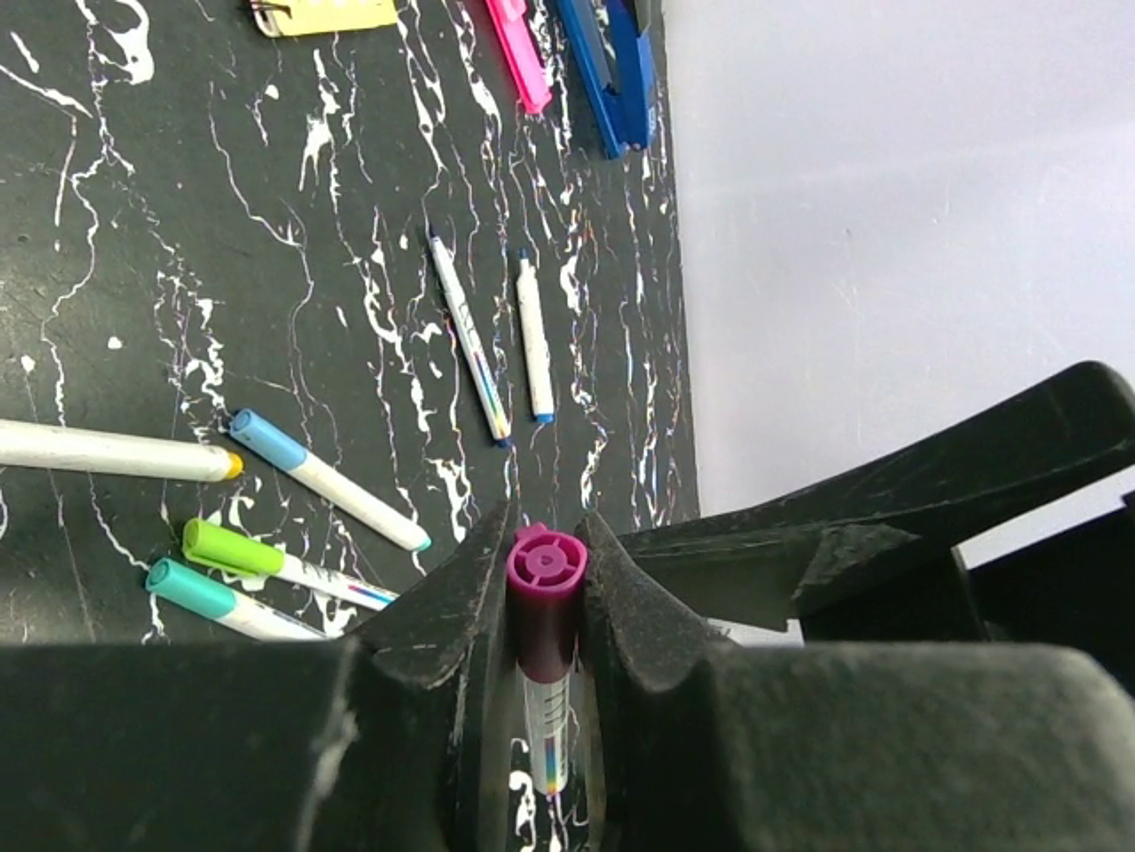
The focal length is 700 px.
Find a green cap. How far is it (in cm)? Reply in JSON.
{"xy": [210, 545], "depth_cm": 25.1}
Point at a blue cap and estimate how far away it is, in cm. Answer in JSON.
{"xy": [250, 426], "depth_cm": 26.7}
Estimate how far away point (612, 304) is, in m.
0.563
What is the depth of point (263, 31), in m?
0.276
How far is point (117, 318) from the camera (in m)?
0.231
